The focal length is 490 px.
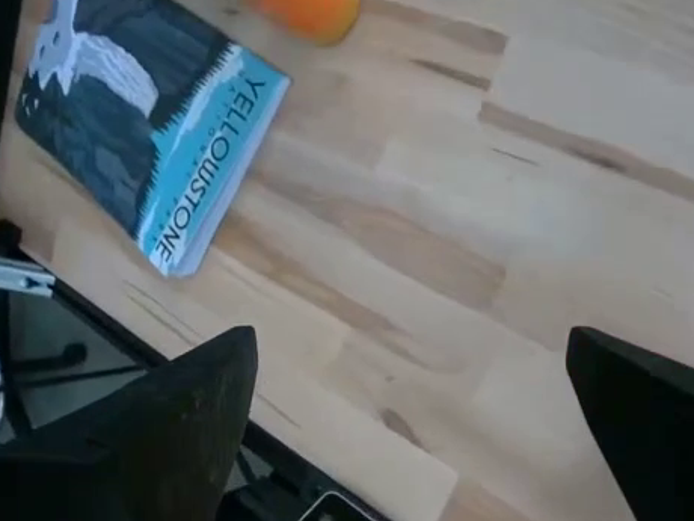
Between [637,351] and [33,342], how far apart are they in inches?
79.90

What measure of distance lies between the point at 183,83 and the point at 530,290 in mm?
255

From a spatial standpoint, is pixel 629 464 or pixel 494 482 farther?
pixel 494 482

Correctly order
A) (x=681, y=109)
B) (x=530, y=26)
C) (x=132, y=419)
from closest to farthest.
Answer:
(x=132, y=419)
(x=681, y=109)
(x=530, y=26)

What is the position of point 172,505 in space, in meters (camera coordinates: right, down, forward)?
(-0.025, 0.036, 0.072)

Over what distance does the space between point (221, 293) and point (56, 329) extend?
5.323 ft

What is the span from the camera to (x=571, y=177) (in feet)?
0.750

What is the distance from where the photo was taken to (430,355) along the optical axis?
0.887 feet

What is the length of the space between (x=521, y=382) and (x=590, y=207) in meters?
0.095

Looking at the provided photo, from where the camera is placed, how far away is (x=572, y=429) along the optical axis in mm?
238

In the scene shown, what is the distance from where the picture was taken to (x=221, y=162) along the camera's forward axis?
31.3 centimetres

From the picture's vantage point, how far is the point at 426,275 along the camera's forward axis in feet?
0.878

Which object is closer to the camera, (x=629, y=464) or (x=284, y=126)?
(x=629, y=464)

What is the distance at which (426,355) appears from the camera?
0.272 meters

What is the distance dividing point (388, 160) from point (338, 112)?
4.3cm

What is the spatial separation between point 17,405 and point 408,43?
6.698 ft

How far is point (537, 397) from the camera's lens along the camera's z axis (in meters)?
0.245

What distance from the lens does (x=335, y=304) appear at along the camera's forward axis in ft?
0.973

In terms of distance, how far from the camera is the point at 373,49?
0.270 m

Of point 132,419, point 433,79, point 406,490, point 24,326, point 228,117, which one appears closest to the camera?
point 132,419

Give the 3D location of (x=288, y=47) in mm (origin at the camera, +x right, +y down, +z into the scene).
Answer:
(-35, -128, 296)

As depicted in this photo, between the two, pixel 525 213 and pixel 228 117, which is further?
pixel 228 117

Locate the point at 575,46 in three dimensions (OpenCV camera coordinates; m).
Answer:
(0.107, -0.100, 0.223)
